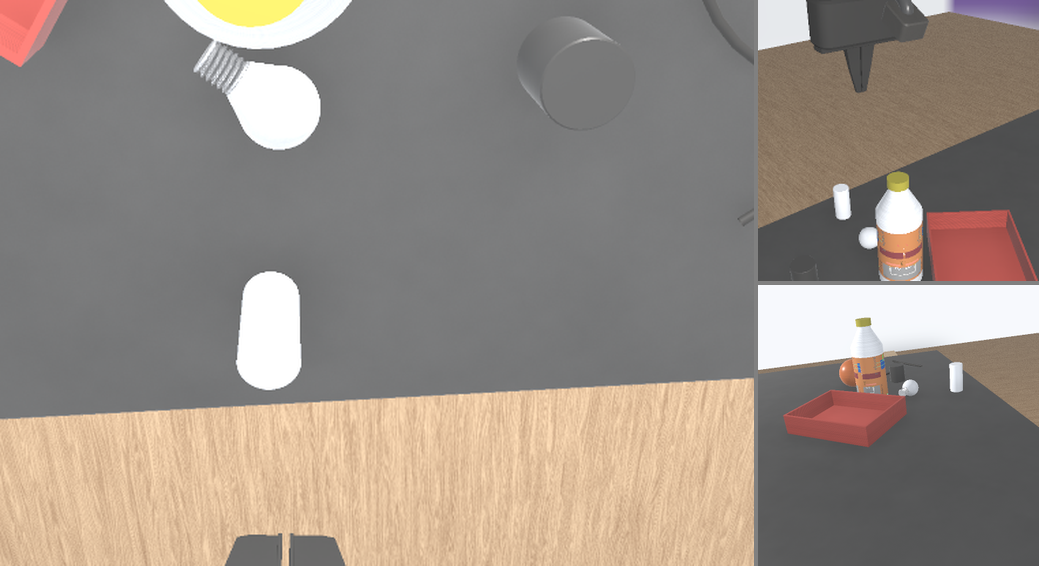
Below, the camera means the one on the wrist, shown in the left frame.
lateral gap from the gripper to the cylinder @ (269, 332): 10mm left
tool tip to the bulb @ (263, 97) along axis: 243mm
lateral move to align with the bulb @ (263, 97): 11mm left
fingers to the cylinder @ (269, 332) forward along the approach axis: 220mm
